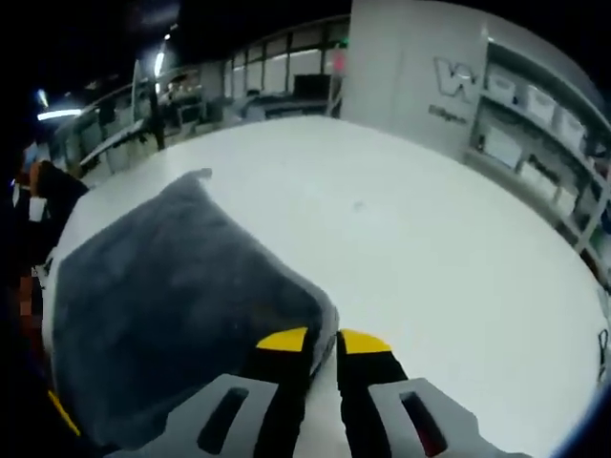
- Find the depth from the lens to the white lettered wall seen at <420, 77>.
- Around 1525 mm.
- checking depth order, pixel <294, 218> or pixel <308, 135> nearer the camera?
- Pixel <294, 218>.
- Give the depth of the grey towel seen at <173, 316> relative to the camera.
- Around 130 mm.
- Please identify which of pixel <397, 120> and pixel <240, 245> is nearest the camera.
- Pixel <240, 245>.
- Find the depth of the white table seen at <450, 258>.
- Around 209 mm.
